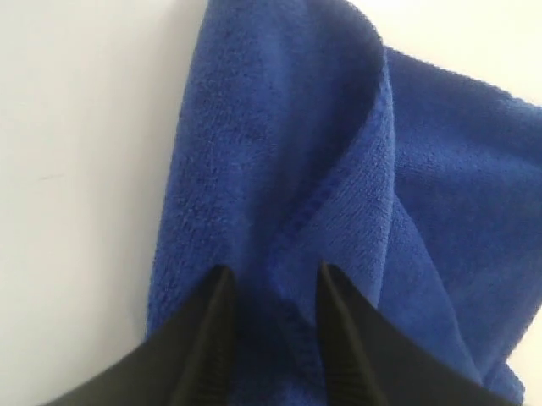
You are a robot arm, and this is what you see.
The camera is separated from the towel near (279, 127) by 13.0 centimeters.
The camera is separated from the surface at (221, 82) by 11.9 centimeters.
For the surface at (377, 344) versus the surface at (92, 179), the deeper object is the surface at (92, 179).
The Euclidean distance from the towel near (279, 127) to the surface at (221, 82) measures 2.3 centimeters.
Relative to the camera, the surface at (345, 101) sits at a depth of 13.5 centimeters.
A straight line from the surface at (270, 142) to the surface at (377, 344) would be 6.9 centimeters long.
